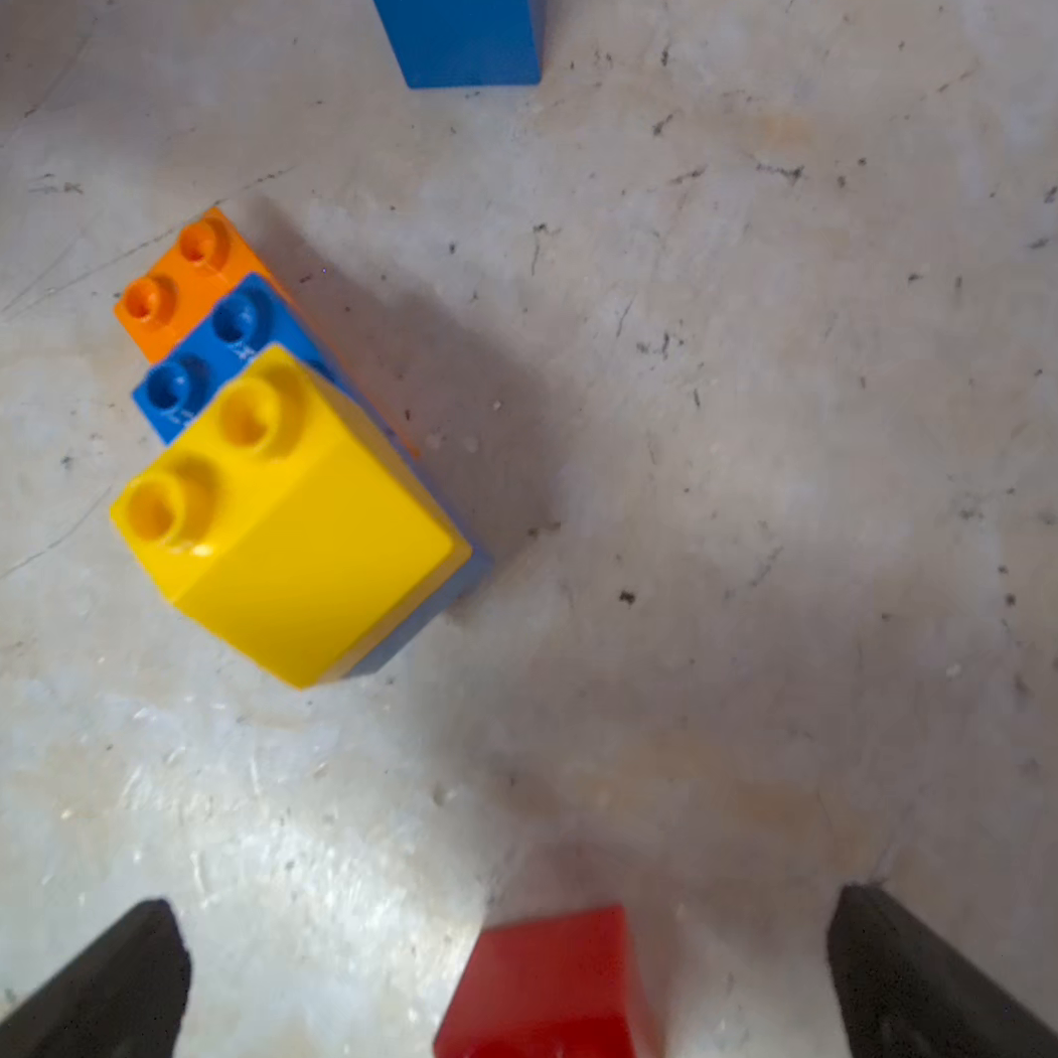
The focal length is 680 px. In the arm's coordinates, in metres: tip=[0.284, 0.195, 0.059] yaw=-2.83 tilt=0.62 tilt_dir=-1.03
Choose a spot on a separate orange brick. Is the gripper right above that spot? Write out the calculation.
Separate orange brick: pixel (209, 260)
Where the gripper would land: (543, 852)
Offset right in the image ≈ -0.068 m
Offset up in the image ≈ 0.115 m
Image right, in the arm's axes = (cos(yaw), sin(yaw)) = (cos(-2.83), sin(-2.83)) = (-0.952, -0.307)
Image up, in the arm's axes = (-sin(yaw), cos(yaw)) = (0.307, -0.952)
Move = offset right * image right + offset up * image up = -0.068 * (-0.952, -0.307) + 0.115 * (0.307, -0.952) = (0.100, -0.089) m
Target = tip + move = (0.284, 0.195) + (0.100, -0.089) = (0.384, 0.106) m
Distance to move = sqrt(0.100^2 + (-0.089)^2) = 0.134 m
Lined up (within 0.02 m)? 0.134 >= 0.02, so no
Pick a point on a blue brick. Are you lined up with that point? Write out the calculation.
Blue brick: pixel (465, 20)
Where the gripper would land: (543, 852)
Offset right in the image ≈ -0.015 m
Offset up in the image ≈ 0.163 m
Image right, in the arm's axes = (cos(yaw), sin(yaw)) = (cos(-2.83), sin(-2.83)) = (-0.952, -0.307)
Image up, in the arm's axes = (-sin(yaw), cos(yaw)) = (0.307, -0.952)
Move = offset right * image right + offset up * image up = -0.015 * (-0.952, -0.307) + 0.163 * (0.307, -0.952) = (0.064, -0.151) m
Target = tip + move = (0.284, 0.195) + (0.064, -0.151) = (0.348, 0.044) m
Distance to move = sqrt(0.064^2 + (-0.151)^2) = 0.164 m
Lined up (within 0.02 m)? 0.164 >= 0.02, so no
